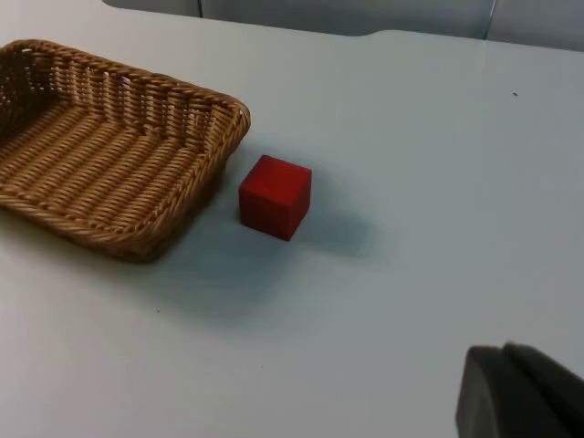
Would you say the cube at (x=275, y=196) is behind the basket at (x=91, y=164), depth-wise, from the camera's view?
No
Point (x=531, y=19) closer than point (x=543, y=301)?
No
please estimate depth for point (x=262, y=163)
[centimeters]
In this image, the depth of point (x=262, y=163) is roughly 50.3 centimeters.
Given point (x=537, y=307) and point (x=520, y=15), return the one closer to the camera.
For point (x=537, y=307) versus point (x=520, y=15), closer to the camera is point (x=537, y=307).
